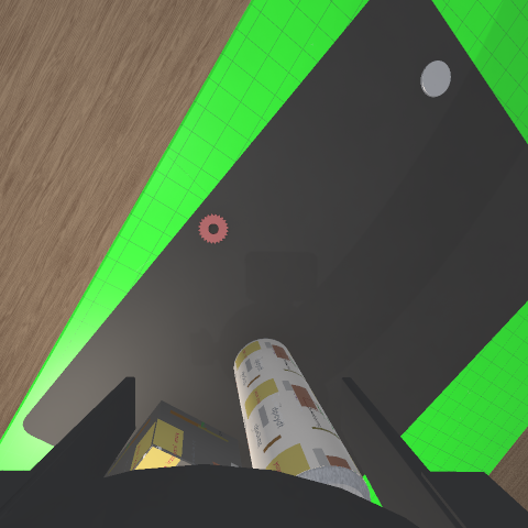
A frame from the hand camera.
Would you say the can @ <289, 420> is left or right of the gripper? -> right
Is the coin @ <436, 78> sitting left or right of the fingertips? -> right
Before grasping the spot at <205, 135>, should you move the gripper right? -> no
Does the ray from the fingers go within 39 mm of the gear @ <220, 228>? -> no
